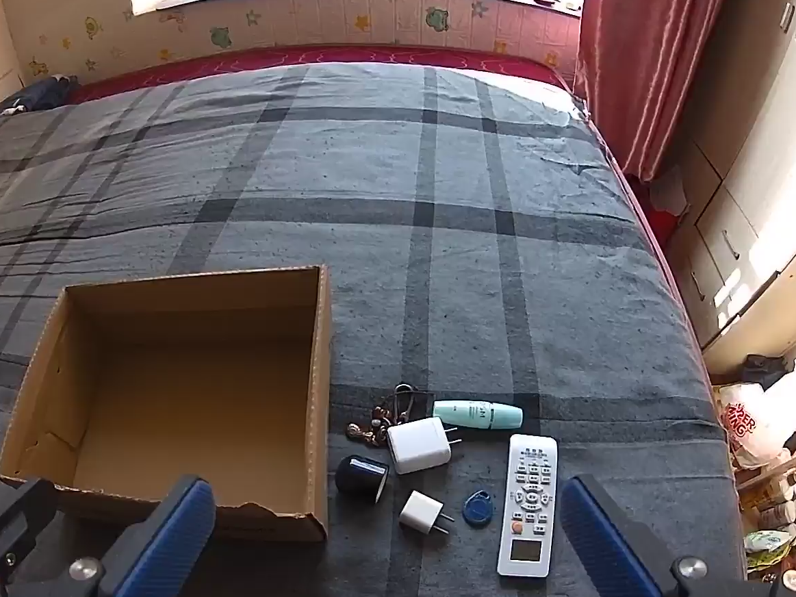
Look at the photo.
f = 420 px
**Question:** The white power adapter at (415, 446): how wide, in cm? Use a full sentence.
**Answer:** Side to side, the width of the white power adapter at (415, 446) is about 5.3 cm.

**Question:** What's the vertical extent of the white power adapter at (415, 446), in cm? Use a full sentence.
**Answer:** As it sits, the white power adapter at (415, 446) is 1.9 cm tall.

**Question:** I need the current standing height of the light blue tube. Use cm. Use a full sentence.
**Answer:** The light blue tube rises 1.7 cm from the bed.

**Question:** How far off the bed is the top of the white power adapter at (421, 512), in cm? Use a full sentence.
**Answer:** Measured up from the bed, the highest point of the white power adapter at (421, 512) is at 1.8 cm.

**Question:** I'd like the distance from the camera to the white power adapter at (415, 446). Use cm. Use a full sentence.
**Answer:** Seen from the camera, the white power adapter at (415, 446) lies at a depth of 37.3 cm.

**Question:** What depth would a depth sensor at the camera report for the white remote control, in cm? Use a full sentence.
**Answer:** The distance from the camera to the white remote control is 33.2 cm.

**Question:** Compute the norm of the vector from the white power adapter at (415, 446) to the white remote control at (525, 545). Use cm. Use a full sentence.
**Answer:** Measured in 3D, the distance from the white power adapter at (415, 446) to the white remote control at (525, 545) is 13.6 cm.

